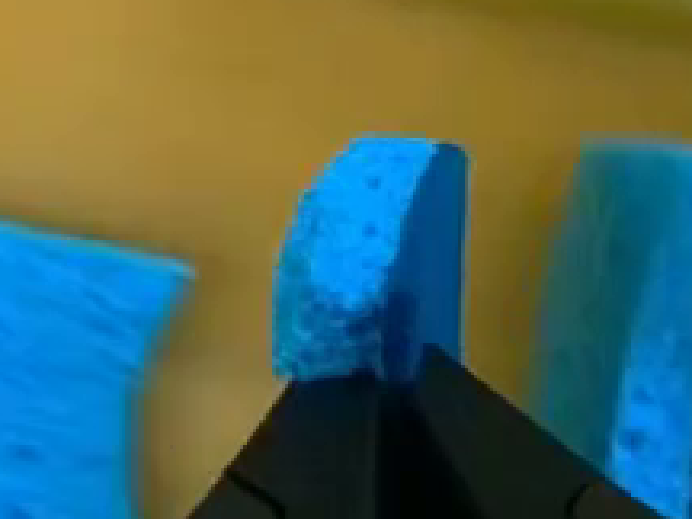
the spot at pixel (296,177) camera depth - 8 in.
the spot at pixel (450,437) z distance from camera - 3 in.
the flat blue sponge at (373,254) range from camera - 4 in.
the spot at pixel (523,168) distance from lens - 8 in.
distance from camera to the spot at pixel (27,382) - 7 in.
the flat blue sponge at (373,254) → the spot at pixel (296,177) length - 4 in.
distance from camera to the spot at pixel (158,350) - 8 in.
